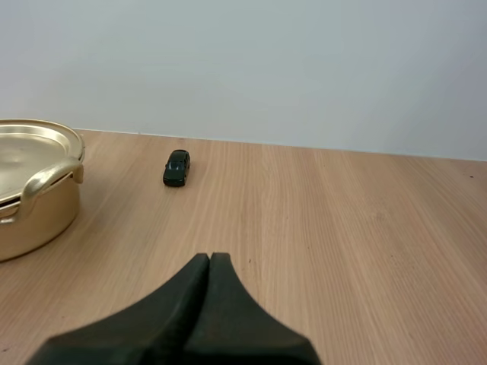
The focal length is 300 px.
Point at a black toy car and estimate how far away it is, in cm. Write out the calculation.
Pixel: (175, 176)
Edges: (165, 165), (188, 171)
Size in the image = √((188 − 165)² + (171 − 165)²) = 24 px
Real size ≈ 3.1 cm
Distance from the camera = focal length × real size ÷ size in the image = 300 × 3.1 ÷ 24 = 38.8 cm
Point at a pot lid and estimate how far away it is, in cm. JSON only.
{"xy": [33, 144], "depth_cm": 29.7}
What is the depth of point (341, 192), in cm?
39.0
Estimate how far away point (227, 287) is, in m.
0.09
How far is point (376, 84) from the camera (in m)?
0.43
